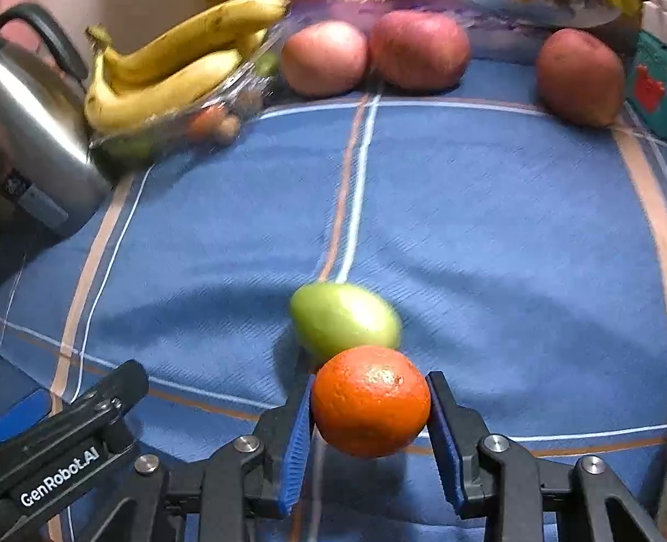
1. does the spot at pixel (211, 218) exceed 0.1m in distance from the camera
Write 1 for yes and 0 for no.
1
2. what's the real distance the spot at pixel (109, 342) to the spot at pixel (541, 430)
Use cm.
26.9
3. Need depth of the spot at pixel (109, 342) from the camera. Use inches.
7.8
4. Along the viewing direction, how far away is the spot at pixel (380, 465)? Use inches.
5.2
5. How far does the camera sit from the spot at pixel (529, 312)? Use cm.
14.2
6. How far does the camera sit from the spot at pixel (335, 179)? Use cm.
20.9
